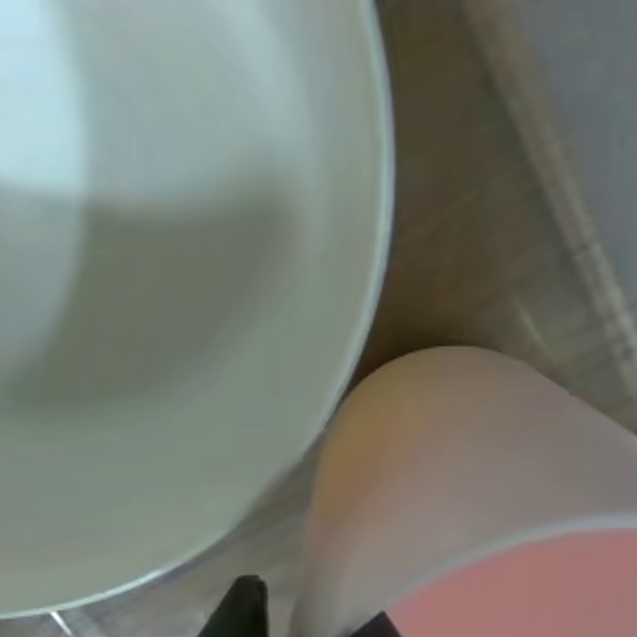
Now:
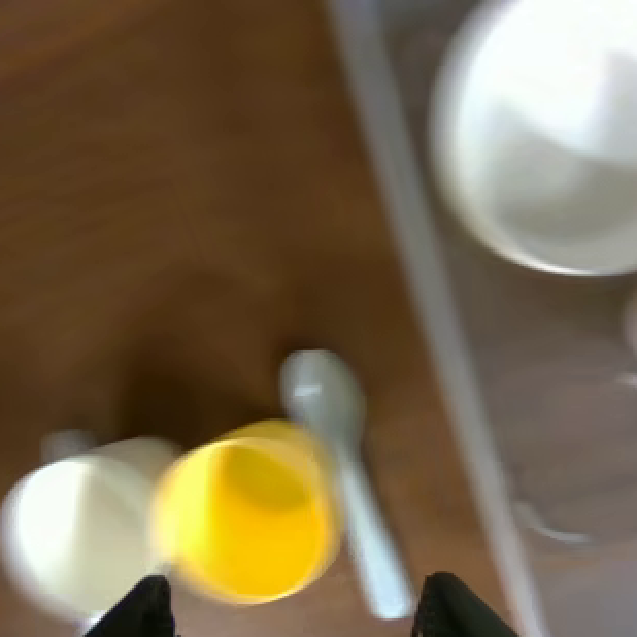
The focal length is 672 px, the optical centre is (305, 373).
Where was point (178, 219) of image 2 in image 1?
out of view
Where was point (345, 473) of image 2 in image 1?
out of view
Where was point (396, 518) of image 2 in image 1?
out of view
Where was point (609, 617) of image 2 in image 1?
out of view
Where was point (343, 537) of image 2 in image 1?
out of view
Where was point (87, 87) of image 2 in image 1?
out of view
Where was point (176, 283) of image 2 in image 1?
out of view
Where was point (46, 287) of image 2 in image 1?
out of view
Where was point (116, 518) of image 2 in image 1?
out of view
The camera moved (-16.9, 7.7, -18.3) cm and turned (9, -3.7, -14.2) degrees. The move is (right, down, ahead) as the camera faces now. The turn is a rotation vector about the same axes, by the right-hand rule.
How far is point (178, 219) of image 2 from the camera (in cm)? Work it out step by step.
Match in image 1: out of view, so can't triangulate
Depth ≈ 37.5 cm
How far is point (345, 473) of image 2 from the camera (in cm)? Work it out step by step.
Match in image 1: out of view, so can't triangulate
Depth ≈ 37.5 cm
